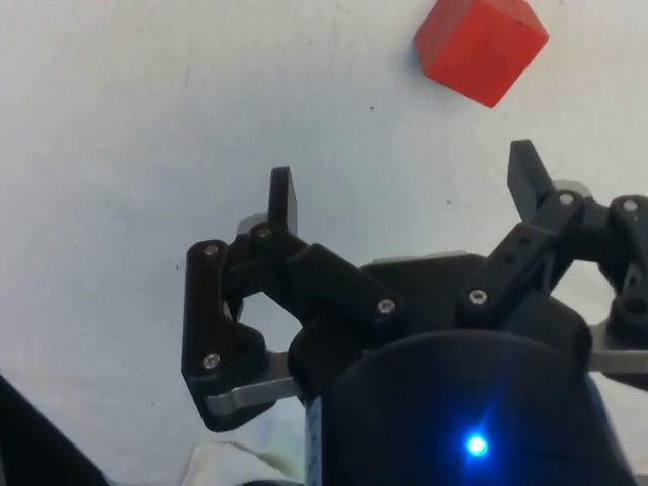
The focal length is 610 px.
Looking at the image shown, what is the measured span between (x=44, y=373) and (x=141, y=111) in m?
0.333

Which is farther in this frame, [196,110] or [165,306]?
[165,306]

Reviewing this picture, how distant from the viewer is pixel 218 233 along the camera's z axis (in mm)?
491

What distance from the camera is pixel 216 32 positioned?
14.91 inches

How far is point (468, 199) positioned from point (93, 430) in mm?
492

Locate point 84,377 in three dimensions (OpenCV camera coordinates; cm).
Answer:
(-24.2, 12.4, 62.3)

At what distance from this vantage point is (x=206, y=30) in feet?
1.239

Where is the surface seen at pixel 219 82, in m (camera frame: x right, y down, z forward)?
(-0.069, -0.111, 0.401)

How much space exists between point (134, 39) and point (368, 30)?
144 millimetres

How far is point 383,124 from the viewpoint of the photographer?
16.68 inches

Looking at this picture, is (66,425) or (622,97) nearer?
(622,97)

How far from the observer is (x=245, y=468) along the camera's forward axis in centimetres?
72.1

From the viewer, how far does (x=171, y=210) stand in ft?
1.556

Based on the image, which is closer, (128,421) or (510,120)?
(510,120)

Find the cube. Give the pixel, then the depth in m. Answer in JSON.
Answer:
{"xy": [480, 48], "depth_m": 0.332}

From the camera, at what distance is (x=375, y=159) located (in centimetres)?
44.4

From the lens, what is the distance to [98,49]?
1.263 ft

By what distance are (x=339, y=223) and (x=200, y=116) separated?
0.444ft
